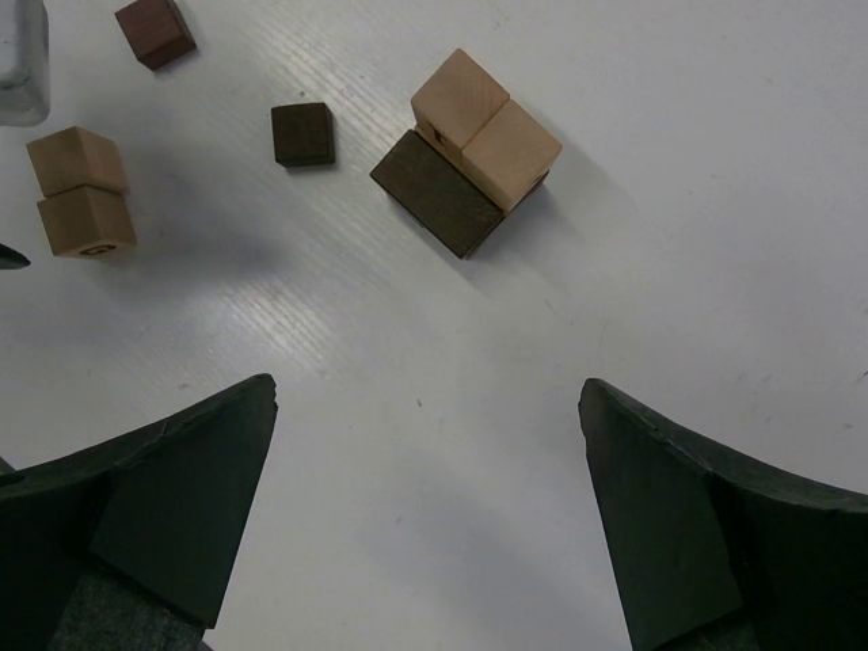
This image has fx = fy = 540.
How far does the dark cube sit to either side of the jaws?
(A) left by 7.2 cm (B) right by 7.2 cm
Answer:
(A)
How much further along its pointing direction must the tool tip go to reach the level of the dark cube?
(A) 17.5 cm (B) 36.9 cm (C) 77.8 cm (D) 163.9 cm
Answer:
(A)
